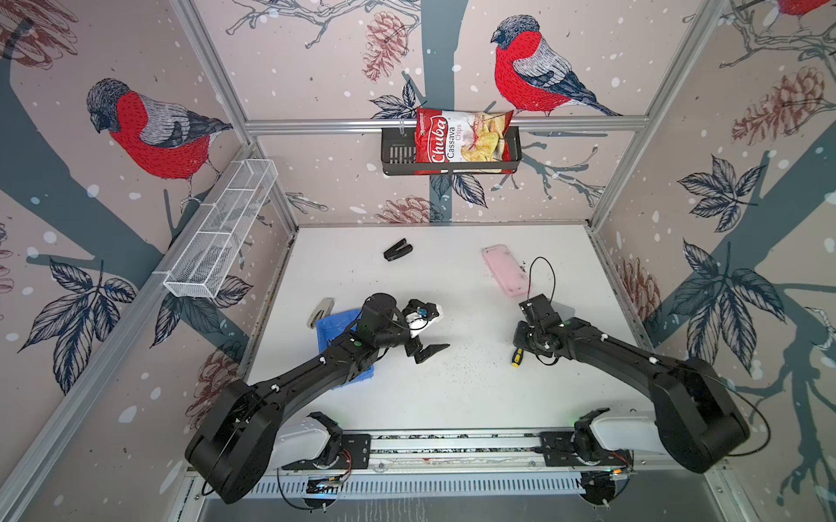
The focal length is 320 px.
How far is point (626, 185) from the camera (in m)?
1.094
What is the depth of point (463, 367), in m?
0.880
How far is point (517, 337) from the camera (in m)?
0.813
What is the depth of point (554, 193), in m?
1.179
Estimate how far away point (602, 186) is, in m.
1.151
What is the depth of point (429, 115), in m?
0.880
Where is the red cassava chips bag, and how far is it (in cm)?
(442, 136), 89.2 cm
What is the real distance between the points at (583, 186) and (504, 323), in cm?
59.7
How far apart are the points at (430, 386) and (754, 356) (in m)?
0.718
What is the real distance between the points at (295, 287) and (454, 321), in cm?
54.8
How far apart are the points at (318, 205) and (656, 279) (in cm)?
116.4
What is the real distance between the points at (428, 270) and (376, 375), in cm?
38.7
